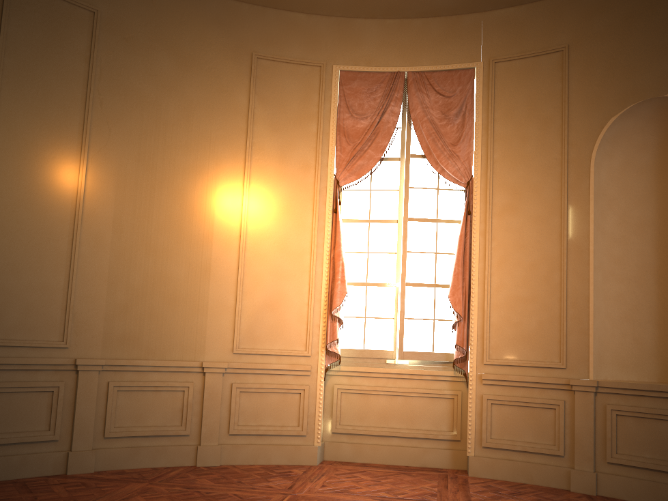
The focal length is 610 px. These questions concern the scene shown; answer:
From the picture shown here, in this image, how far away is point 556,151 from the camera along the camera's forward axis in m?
5.22

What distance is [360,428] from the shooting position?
5599mm

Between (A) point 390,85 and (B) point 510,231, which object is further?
(A) point 390,85

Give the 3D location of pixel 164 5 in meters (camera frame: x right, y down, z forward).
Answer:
(-1.51, -2.18, 5.60)

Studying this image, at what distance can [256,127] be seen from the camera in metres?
5.77

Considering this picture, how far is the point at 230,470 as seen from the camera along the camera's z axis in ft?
16.5

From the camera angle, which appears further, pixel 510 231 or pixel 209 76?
pixel 209 76

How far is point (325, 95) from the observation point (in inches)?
233

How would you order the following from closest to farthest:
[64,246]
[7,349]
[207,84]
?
[7,349]
[64,246]
[207,84]

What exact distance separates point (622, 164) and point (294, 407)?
358 cm

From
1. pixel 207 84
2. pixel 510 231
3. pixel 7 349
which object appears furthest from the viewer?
pixel 207 84

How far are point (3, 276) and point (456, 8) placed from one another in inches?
177

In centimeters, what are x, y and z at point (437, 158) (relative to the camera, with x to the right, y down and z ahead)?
(96, -86, 564)

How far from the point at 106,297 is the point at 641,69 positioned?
4.74 m

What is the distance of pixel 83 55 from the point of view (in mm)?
5159

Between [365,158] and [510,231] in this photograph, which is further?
[365,158]

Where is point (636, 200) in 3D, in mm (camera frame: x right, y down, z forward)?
(2590, -431, 5093)

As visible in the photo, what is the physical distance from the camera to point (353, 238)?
5.93 meters

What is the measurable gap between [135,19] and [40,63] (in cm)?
94

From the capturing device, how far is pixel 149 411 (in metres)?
5.11

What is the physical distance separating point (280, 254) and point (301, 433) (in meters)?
1.64

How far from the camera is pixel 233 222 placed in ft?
18.3

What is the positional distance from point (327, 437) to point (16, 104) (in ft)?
12.5
